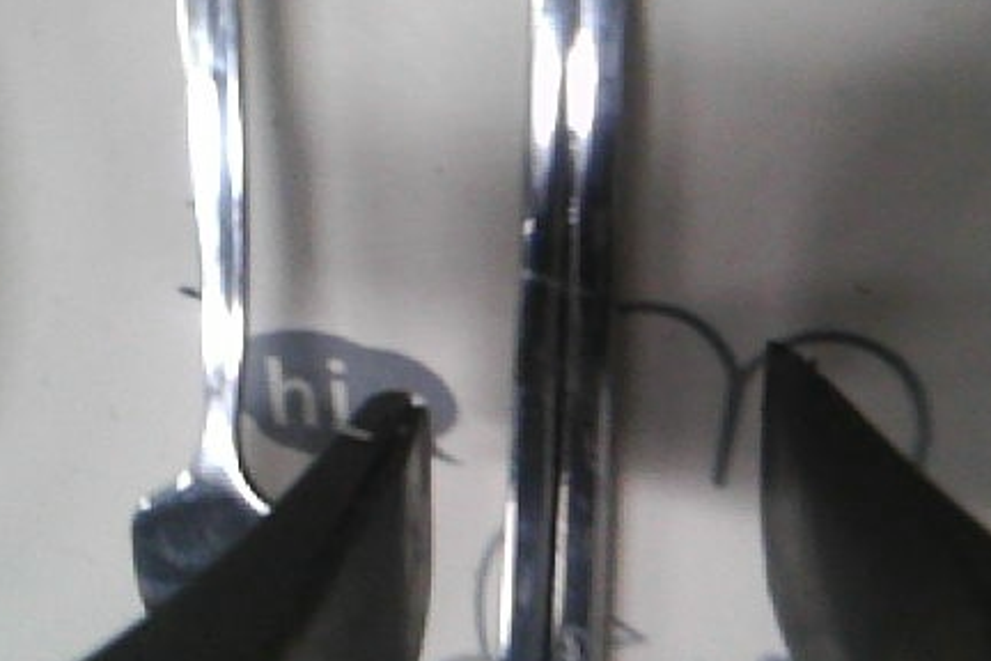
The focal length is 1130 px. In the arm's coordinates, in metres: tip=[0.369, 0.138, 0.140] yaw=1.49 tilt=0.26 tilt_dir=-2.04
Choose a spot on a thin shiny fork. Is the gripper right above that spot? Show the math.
Thin shiny fork: at (186, 524)
Spot straight below the gripper: (651, 375)
Offset right in the picture ≈ -0.056 m
Offset up in the picture ≈ -0.018 m
Picture right, in the arm's axes = (cos(yaw), sin(yaw)) = (cos(1.49), sin(1.49)) = (0.081, 0.997)
Picture up, in the arm's axes = (-sin(yaw), cos(yaw)) = (-0.997, 0.081)
Move = offset right * picture right + offset up * picture up = -0.056 * (0.081, 0.997) + (-0.018) * (-0.997, 0.081) = (0.013, -0.057) m
Goal = tip + move = (0.369, 0.138) + (0.013, -0.057) = (0.382, 0.081) m
Length of the move = sqrt(0.013^2 + (-0.057)^2) = 0.058 m
Lined up (within 0.02 m)? 0.058 >= 0.02, so no
